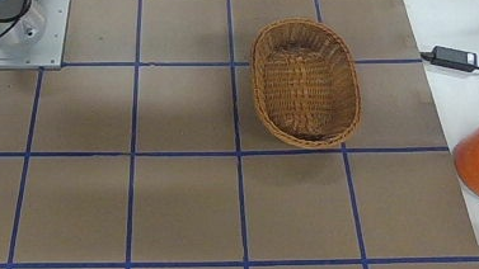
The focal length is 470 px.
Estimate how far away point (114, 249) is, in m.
0.962
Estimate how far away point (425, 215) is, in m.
0.991
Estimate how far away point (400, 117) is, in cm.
110.1
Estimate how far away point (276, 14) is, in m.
1.262
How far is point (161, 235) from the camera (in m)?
0.976
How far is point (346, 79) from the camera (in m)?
1.093
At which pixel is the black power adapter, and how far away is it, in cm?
(438, 55), 126.1 cm
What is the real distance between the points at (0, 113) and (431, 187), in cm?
99.1
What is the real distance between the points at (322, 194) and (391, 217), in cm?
14.8
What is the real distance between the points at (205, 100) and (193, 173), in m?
0.184
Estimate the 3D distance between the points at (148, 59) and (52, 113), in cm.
26.9
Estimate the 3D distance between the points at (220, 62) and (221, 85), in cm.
7.0
